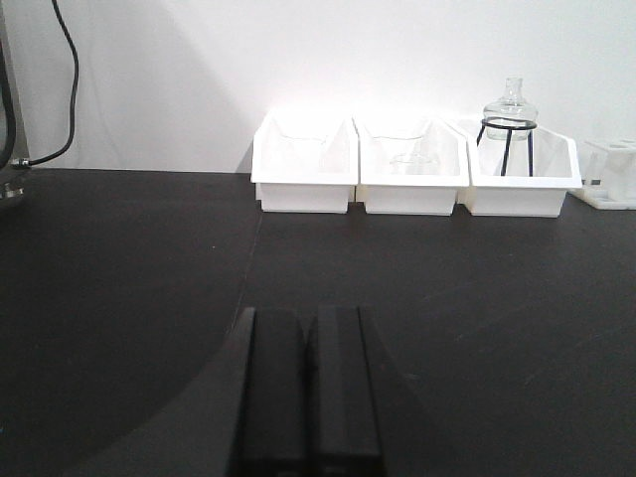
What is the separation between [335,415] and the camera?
0.079m

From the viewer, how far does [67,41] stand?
33.23 inches

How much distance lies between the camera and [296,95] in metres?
0.880

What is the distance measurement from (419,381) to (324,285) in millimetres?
166

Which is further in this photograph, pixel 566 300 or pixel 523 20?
pixel 523 20

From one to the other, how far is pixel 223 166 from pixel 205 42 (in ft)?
0.722

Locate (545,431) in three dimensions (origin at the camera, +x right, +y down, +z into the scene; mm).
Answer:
(167, 150, 349)

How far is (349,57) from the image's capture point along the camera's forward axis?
85.3cm

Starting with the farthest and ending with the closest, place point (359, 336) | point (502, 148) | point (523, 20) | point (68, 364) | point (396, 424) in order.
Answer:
point (523, 20)
point (502, 148)
point (68, 364)
point (359, 336)
point (396, 424)

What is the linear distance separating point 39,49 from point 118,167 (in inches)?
9.20

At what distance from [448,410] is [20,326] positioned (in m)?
0.377

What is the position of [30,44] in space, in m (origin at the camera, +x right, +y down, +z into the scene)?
(-0.467, -0.294, 0.846)

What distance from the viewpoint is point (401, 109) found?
88.9 centimetres

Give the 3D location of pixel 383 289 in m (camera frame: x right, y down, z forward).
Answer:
(0.083, 0.078, 0.530)

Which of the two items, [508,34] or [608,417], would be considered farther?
[508,34]

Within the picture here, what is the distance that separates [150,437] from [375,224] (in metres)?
0.640

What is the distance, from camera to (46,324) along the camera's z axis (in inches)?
18.02

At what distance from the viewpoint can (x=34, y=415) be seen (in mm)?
353

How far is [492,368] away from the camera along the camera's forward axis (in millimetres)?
413

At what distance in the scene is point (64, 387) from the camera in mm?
381

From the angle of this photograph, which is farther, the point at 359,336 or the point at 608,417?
the point at 608,417

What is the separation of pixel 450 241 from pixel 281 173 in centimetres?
25.0

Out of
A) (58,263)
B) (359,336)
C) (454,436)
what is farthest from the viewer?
(58,263)
